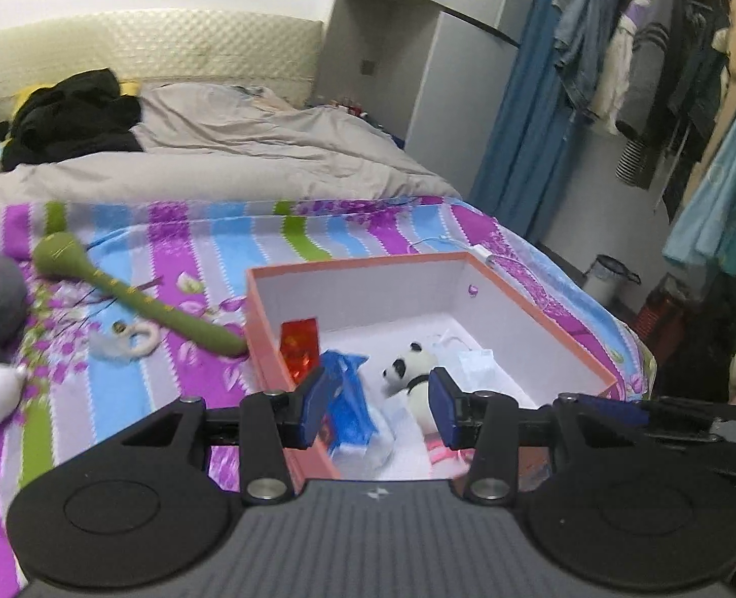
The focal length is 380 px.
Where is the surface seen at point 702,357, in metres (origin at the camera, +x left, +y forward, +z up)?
(-1.356, 1.077, -0.253)

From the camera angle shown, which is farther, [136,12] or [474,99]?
[474,99]

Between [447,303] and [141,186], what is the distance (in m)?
0.610

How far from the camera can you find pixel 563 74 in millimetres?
1162

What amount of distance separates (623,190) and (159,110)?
7.644ft

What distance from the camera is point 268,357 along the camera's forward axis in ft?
1.113

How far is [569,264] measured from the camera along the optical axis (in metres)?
2.253

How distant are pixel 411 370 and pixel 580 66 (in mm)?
1427

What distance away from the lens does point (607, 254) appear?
6.601 ft

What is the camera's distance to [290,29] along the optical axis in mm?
1606

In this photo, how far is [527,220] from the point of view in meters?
2.273

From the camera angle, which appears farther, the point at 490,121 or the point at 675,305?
the point at 490,121

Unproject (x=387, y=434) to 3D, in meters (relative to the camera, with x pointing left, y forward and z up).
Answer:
(-0.019, 0.370, -0.138)

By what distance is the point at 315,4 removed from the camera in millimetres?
1633

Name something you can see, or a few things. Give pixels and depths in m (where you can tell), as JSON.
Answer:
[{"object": "orange box", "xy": [356, 266], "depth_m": 0.491}, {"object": "pale blue face mask", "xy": [475, 363], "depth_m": 0.503}, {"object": "green long plush", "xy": [143, 304], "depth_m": 0.461}, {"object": "grey duvet", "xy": [229, 147]}, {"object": "blue packet", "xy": [348, 396], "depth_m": 0.371}, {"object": "red packet", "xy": [300, 345], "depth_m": 0.421}]

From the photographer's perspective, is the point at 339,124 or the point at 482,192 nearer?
the point at 339,124

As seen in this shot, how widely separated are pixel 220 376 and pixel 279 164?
546 mm

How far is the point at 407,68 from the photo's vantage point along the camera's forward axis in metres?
1.839
